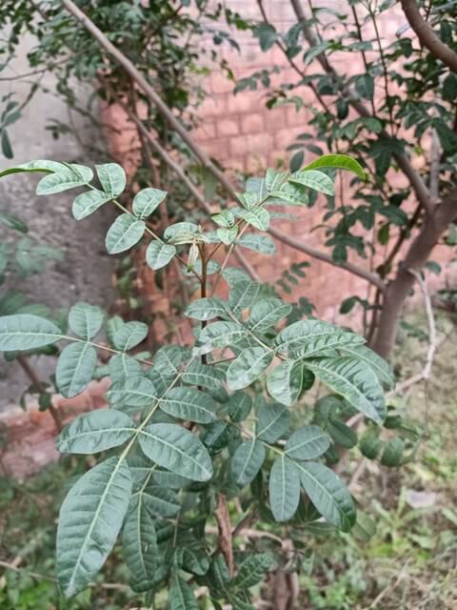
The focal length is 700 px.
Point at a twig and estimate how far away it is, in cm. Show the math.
Location: (430, 337)
Edge pixels: (419, 380), (420, 274)
Span in the image = sqrt((420 - 419)^2 + (380 - 274)^2) = 106 px
Actual span: about 28.9 cm
Distance from the camera = focal length * actual span / span in the image = 700 * 28.9 / 106 = 190.8 cm
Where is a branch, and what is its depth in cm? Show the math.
Location: (184, 180)
Edge pixels: (121, 102), (258, 279)
Span in the image = sqrt((258 - 121)^2 + (279 - 102)^2) = 224 px
Actual span: about 72.6 cm
Distance from the camera = focal length * actual span / span in the image = 700 * 72.6 / 224 = 226.9 cm
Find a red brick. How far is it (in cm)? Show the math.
Location: (250, 144)
Edge pixels: (230, 147), (271, 141)
Span in the image = sqrt((271 - 230)^2 + (147 - 141)^2) = 41 px
Actual span: about 20.3 cm
Distance from the camera = focal length * actual span / span in the image = 700 * 20.3 / 41 = 346.6 cm
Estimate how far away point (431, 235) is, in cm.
204.1
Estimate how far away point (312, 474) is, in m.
1.38
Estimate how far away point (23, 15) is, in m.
2.17
